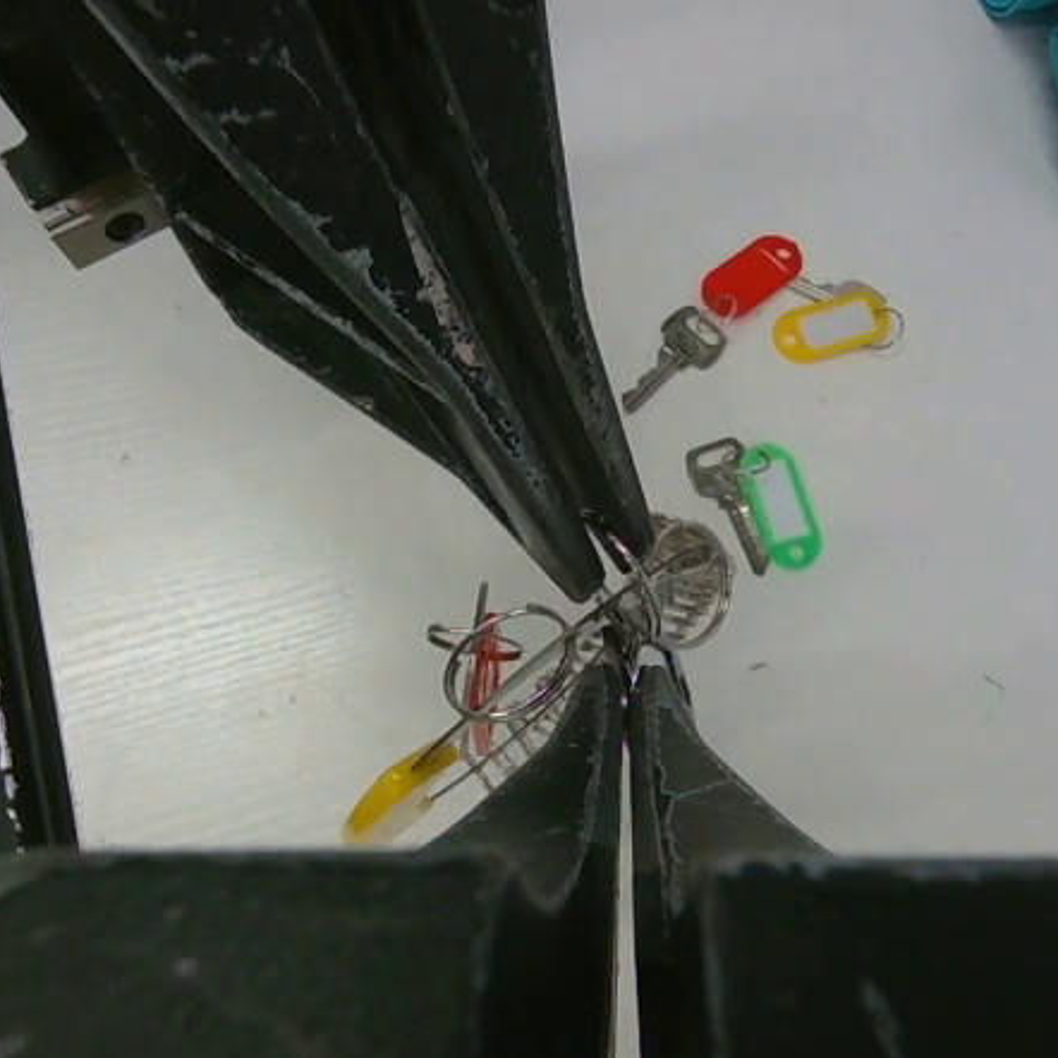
If the camera swivels sideways, in which direction, left or right, does the red-tagged key at (767, 264) get centred before it is lost?

right

If this photo were rotated 90 degrees counterclockwise, would the green tag at (771, 477) end up nearer the top or bottom?

top

As a diptych made by cutting this image in two, which panel omits the red-tagged key at (767, 264), right or left?

left

